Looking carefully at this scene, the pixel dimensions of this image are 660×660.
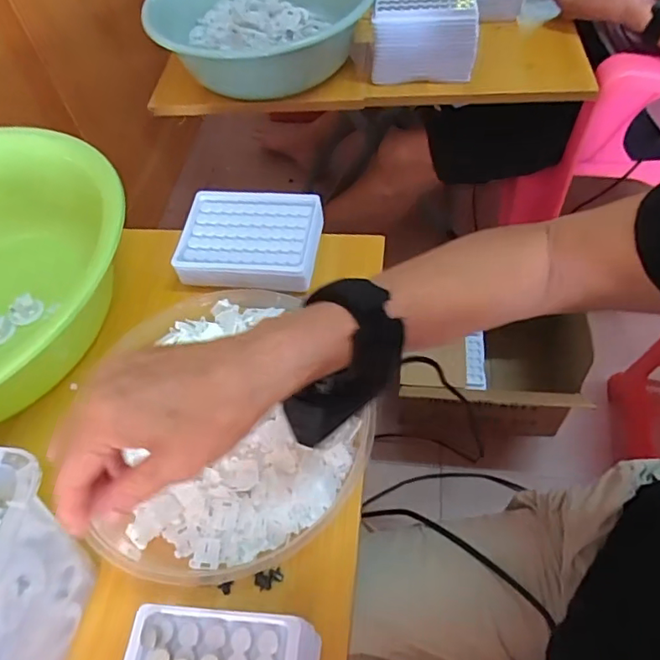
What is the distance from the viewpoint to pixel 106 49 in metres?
1.220

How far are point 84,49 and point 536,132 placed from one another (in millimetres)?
1001

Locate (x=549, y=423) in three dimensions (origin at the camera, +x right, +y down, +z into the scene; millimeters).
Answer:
(374, 158, 928)

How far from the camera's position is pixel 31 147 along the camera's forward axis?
1.809 ft

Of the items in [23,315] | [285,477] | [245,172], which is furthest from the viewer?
[245,172]

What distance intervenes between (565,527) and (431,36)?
56.3 centimetres

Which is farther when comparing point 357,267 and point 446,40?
point 446,40

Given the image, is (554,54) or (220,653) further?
(554,54)

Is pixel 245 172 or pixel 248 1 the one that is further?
pixel 245 172

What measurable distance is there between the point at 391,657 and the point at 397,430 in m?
0.492

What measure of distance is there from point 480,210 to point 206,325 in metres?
0.729

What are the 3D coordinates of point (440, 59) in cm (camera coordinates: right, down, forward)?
(14.1, -34.6, 67.3)

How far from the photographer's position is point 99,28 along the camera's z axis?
1.171 meters

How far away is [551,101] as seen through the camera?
0.687 m

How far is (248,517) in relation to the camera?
1.300 ft

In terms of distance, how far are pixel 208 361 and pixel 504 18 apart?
0.757 metres

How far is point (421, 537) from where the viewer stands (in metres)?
0.467

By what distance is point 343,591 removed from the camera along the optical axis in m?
0.442

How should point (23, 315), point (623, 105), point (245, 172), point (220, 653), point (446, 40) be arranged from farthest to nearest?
point (245, 172) > point (623, 105) > point (446, 40) > point (23, 315) > point (220, 653)

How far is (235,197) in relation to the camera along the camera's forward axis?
1.808ft

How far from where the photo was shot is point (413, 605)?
1.463 ft

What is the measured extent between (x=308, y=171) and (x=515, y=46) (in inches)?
29.12

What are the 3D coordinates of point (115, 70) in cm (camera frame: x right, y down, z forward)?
(-51.1, -62.1, 127.3)
